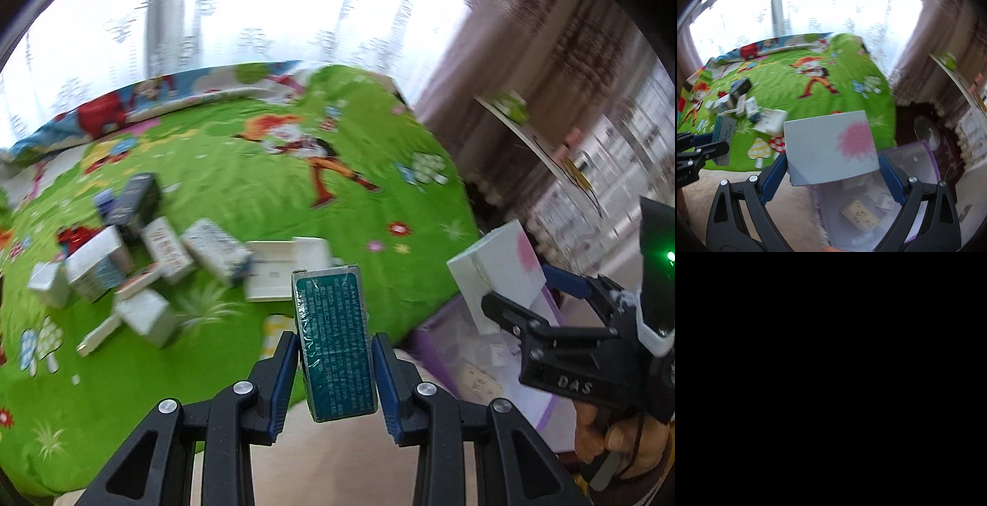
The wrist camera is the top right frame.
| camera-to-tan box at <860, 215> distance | 20.9 cm |
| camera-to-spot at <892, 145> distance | 26.2 cm |
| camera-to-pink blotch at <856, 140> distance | 11.4 cm |
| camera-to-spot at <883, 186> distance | 26.5 cm |
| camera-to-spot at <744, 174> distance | 16.6 cm |
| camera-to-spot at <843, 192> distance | 24.9 cm |
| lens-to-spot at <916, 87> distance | 82.4 cm |
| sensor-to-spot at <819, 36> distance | 51.7 cm |
